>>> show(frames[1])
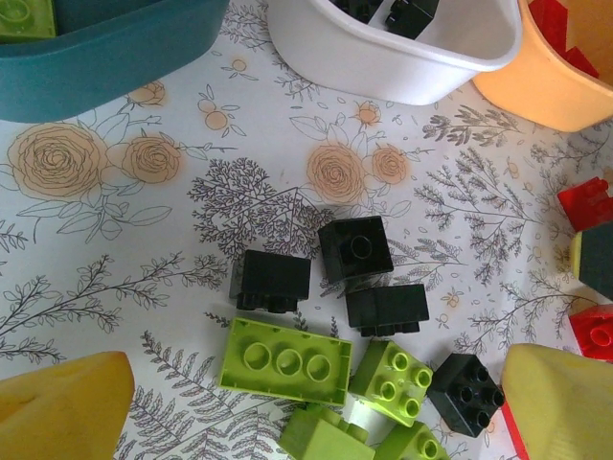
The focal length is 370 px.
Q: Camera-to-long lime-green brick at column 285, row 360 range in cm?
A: 18.4 cm.
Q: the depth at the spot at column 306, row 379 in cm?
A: 18.5 cm.
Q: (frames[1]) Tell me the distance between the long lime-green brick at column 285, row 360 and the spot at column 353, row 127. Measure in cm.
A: 15.3 cm.
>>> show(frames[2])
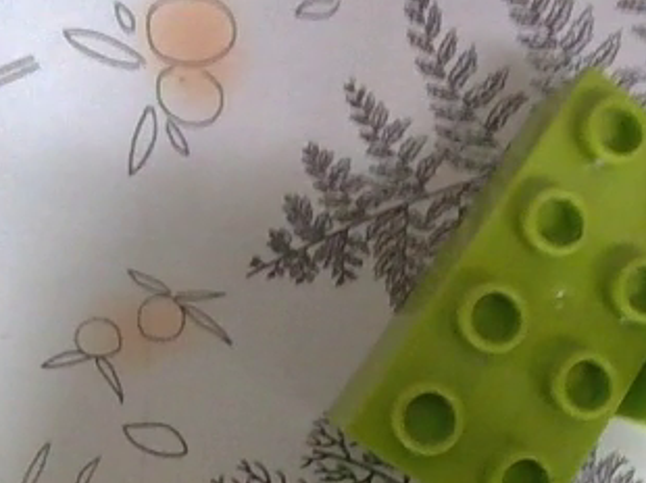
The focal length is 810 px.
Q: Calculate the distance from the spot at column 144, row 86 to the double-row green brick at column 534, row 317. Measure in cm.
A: 6.6 cm.
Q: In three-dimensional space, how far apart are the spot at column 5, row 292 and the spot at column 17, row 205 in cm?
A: 1.3 cm.
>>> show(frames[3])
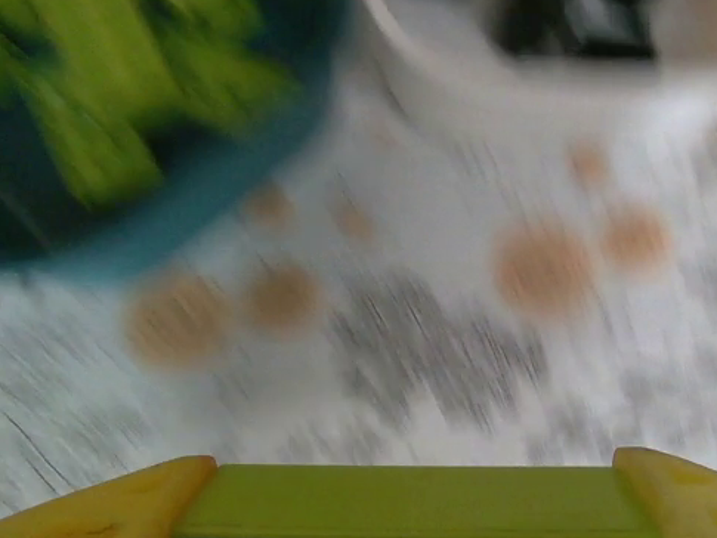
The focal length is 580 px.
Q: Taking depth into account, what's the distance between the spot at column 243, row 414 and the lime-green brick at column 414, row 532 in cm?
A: 16.0 cm.
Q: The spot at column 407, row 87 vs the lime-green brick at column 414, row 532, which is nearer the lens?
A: The lime-green brick at column 414, row 532.
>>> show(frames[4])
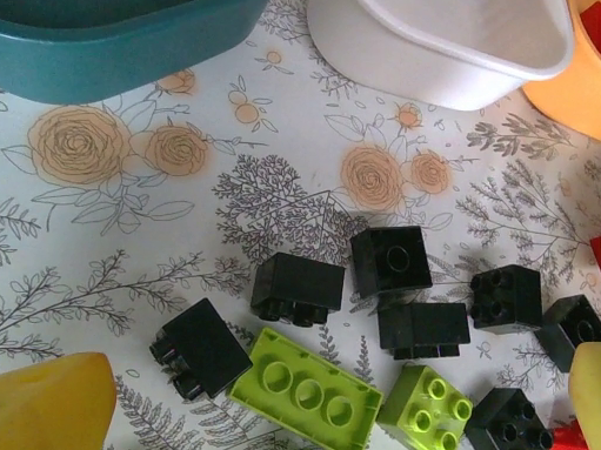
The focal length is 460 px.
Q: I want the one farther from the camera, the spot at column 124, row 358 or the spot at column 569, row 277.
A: The spot at column 569, row 277.
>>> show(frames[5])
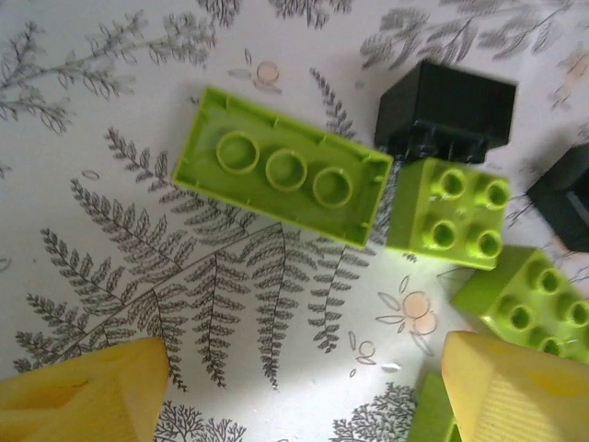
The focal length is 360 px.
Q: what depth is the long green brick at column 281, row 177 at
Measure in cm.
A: 11.6 cm.
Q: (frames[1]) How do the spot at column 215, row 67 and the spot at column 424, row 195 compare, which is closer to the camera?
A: The spot at column 215, row 67.
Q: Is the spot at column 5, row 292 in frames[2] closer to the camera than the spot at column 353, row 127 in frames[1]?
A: Yes.
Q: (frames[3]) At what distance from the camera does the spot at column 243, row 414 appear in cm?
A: 21.9 cm.
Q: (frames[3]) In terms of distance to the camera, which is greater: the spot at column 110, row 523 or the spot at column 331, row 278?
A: The spot at column 331, row 278.
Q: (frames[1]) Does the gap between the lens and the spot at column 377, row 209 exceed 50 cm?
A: No.
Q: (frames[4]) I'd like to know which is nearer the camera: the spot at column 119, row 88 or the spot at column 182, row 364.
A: The spot at column 182, row 364.
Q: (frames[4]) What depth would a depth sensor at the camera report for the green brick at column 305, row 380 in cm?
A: 19.8 cm.
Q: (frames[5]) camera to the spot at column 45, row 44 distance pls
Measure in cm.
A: 11.3 cm.
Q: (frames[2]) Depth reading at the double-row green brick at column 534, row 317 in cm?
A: 10.9 cm.
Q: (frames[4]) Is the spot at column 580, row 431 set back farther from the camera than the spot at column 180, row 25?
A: Yes.
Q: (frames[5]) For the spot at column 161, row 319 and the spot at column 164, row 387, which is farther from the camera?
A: The spot at column 161, row 319.
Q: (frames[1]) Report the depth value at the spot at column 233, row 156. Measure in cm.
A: 21.0 cm.
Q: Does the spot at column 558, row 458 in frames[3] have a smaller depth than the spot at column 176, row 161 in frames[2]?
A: No.
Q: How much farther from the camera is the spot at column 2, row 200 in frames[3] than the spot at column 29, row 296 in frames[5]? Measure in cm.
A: 12.9 cm.
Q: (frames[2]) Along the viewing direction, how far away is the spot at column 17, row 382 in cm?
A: 11.9 cm.
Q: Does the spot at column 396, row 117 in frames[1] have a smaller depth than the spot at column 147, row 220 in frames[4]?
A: No.
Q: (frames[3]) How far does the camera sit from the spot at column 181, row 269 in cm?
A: 23.6 cm.
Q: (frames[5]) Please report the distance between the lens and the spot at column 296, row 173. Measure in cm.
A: 11.6 cm.
